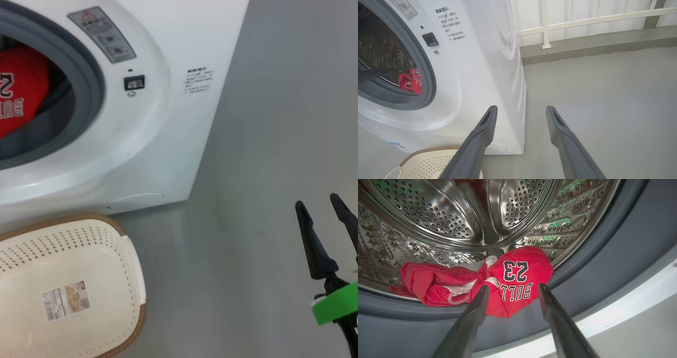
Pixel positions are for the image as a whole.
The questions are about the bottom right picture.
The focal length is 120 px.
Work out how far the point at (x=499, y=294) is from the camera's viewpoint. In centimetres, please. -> 17.3cm
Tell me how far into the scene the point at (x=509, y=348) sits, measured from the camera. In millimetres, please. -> 156mm
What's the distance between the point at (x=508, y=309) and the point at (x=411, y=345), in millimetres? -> 120mm
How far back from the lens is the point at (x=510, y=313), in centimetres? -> 18.4cm
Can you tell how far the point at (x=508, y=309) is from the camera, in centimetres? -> 18.2cm
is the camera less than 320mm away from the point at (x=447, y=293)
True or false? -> true
